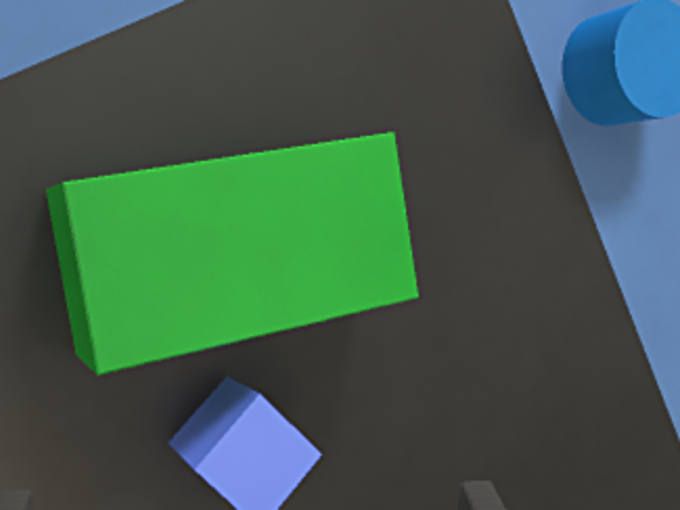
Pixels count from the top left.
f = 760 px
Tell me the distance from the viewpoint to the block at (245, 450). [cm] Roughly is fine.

Around 24 centimeters.

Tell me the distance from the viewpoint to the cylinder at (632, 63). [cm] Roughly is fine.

Around 31 centimeters.

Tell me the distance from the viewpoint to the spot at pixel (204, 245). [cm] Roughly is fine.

Around 22 centimeters.

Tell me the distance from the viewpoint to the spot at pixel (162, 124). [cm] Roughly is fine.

Around 25 centimeters.

